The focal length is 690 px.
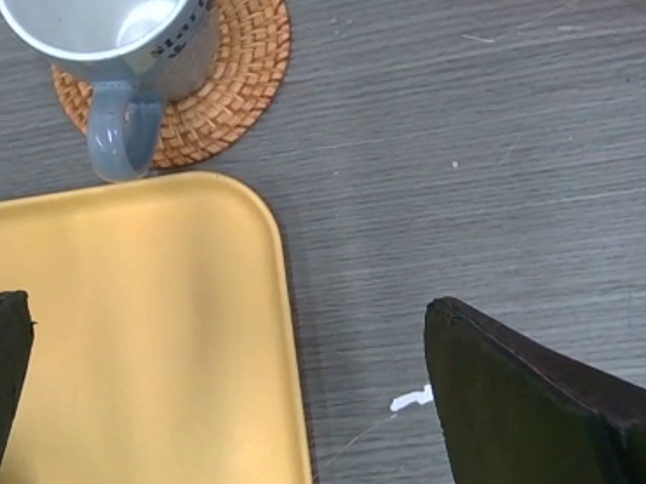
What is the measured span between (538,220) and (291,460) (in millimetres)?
136

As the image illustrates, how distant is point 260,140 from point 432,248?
8.4 cm

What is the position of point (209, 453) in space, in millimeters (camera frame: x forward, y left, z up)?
(275, 46, -86)

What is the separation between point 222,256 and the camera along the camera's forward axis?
0.282m

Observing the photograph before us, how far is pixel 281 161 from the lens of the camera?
0.287 meters

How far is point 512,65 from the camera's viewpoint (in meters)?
0.286

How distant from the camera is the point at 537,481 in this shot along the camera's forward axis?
0.326 feet

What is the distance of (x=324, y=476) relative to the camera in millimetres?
274

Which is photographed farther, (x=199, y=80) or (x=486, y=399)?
(x=199, y=80)

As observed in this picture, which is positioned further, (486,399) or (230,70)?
(230,70)

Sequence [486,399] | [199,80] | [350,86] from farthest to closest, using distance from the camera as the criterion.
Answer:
[350,86] > [199,80] > [486,399]

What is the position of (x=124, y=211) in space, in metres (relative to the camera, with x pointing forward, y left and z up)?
(0.285, 0.085, 0.013)

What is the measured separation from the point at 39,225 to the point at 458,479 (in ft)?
0.725

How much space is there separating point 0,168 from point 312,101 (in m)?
0.143

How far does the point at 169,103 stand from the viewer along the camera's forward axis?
0.939ft

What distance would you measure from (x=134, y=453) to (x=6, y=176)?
0.135m

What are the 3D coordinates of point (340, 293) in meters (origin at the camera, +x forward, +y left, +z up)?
(0.281, -0.006, -0.021)

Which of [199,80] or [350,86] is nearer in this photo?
[199,80]

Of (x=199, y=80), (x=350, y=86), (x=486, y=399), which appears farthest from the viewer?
(x=350, y=86)

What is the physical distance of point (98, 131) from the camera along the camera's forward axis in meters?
0.213

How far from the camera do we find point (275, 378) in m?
0.276

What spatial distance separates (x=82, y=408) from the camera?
28.0 cm

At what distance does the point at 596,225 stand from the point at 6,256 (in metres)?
0.244
